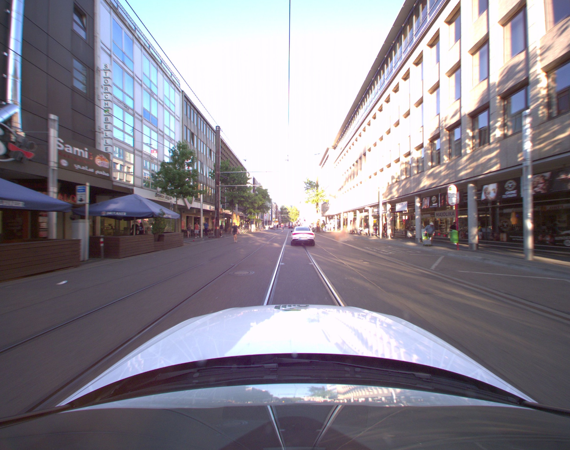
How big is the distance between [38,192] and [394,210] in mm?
26400

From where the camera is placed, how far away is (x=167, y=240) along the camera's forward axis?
1370 centimetres

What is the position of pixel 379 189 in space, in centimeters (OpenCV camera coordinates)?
(998, -368, 2354)

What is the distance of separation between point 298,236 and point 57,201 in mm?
11765

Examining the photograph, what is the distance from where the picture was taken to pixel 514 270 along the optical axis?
283 inches

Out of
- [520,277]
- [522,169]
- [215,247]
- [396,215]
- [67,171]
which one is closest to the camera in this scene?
[520,277]

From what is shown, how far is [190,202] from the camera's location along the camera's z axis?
2162 cm

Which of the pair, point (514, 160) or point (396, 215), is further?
point (396, 215)

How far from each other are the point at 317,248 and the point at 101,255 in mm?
11048

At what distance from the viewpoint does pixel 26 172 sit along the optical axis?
27.8 ft

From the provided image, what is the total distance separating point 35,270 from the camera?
6529 millimetres

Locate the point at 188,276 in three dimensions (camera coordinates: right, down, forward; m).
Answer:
(-3.07, 1.59, 6.51)

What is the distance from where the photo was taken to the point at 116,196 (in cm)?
1507

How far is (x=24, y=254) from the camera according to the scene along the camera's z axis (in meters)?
6.19

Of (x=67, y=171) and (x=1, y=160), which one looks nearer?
(x=1, y=160)

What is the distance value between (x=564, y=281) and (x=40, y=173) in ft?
60.3

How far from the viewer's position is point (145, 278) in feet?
20.4

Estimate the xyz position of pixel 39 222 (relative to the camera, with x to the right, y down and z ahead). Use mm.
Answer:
(-13017, -46, 11143)

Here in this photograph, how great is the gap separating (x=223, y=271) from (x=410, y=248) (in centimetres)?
1188

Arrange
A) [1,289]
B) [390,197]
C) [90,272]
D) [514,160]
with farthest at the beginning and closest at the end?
1. [390,197]
2. [514,160]
3. [90,272]
4. [1,289]

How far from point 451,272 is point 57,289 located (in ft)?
36.7

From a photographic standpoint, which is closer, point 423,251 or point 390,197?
point 423,251

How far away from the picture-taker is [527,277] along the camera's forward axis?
241 inches
